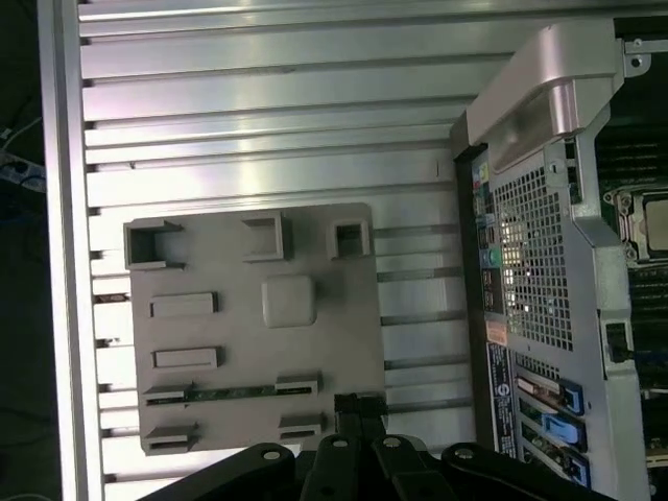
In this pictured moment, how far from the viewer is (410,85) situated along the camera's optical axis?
38.2 cm

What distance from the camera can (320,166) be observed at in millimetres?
378

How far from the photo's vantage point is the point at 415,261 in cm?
37.6

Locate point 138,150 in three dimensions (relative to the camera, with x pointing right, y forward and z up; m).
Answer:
(-0.177, 0.375, 0.097)

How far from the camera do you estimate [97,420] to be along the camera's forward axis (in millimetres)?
364

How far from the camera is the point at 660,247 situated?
14.02 inches

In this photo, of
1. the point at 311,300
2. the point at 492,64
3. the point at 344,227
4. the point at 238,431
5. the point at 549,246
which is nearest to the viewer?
the point at 311,300

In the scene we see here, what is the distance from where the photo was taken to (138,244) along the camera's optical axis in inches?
13.36

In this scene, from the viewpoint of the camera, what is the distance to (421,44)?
38.3 cm

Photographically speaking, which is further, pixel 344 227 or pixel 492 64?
pixel 492 64

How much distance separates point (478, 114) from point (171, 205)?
26.9 centimetres

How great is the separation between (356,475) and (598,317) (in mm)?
171

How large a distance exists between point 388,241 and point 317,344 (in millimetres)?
112

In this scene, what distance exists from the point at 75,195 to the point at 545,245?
0.385 m

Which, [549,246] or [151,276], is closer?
[549,246]

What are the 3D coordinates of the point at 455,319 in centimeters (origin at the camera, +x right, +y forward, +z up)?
(11.2, 37.4, -5.7)

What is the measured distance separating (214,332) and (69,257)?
0.493 feet

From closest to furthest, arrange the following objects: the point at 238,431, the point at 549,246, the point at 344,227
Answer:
1. the point at 549,246
2. the point at 344,227
3. the point at 238,431

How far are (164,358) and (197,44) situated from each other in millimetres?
286

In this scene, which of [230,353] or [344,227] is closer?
[344,227]

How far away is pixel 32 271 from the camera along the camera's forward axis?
45.77 inches

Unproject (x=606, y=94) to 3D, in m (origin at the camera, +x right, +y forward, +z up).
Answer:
(0.144, 0.214, 0.085)

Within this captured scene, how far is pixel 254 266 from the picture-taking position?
0.364 metres
